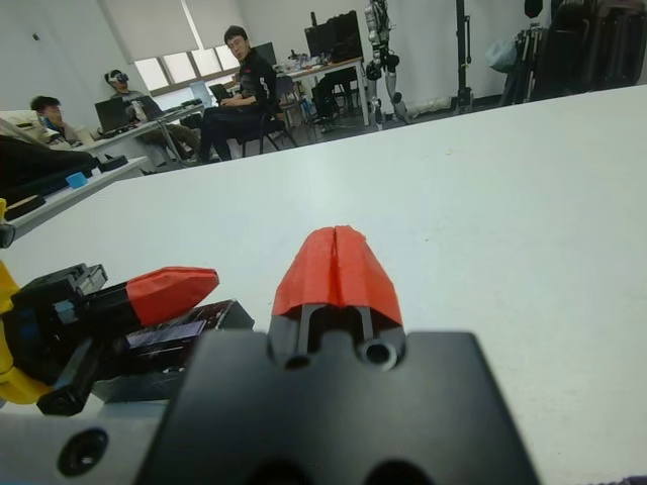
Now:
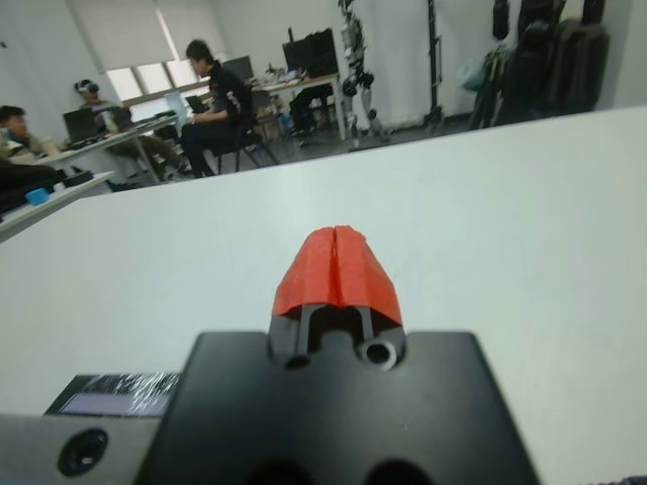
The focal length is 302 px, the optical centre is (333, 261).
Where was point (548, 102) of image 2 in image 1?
[585, 82]
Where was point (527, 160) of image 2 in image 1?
[558, 135]
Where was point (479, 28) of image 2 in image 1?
[512, 5]
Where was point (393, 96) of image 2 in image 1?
[419, 79]
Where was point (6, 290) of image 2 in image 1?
[46, 265]
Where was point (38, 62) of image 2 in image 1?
[70, 53]
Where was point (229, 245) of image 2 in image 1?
[253, 222]
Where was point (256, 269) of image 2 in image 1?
[278, 243]
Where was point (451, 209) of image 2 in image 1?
[475, 185]
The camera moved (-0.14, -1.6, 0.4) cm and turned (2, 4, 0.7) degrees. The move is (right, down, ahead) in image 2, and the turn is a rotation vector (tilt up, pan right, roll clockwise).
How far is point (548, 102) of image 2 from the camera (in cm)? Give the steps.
Match in image 1: (585, 82)
Lens distortion: small
Without the rotation = (585, 82) rotated by (-2, -4, -0.7) degrees = (545, 102)
Parallax in x = 545 - 548 = -3 px, too small to triangulate
Depth ≈ 179.6 cm
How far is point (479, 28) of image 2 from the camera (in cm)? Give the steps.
Match in image 1: (512, 5)
Lens distortion: too large to triangulate
Depth ≈ 263.4 cm
